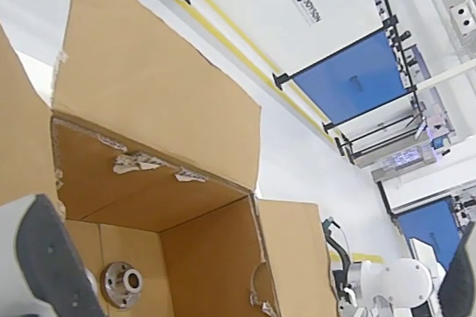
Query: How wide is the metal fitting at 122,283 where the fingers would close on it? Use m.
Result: 0.053 meters.
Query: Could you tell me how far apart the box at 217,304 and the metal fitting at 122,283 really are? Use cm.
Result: 12.5 centimeters.
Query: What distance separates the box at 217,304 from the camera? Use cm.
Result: 54.6 centimeters.
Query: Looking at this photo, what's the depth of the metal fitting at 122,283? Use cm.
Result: 49.8 centimeters.
